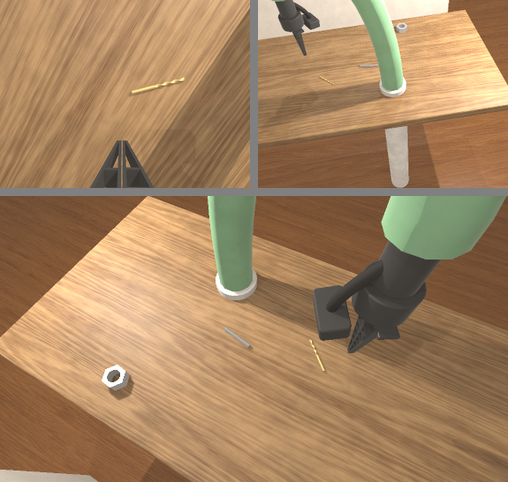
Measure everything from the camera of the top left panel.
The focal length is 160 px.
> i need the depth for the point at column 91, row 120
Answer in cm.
21.4 cm
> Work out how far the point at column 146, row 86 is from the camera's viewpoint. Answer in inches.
8.1 in
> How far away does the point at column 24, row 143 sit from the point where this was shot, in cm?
22.0 cm
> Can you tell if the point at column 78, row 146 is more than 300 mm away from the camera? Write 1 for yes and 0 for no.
0
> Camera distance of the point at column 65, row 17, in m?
0.195 m
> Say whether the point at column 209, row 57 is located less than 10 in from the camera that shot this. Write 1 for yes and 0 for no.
1
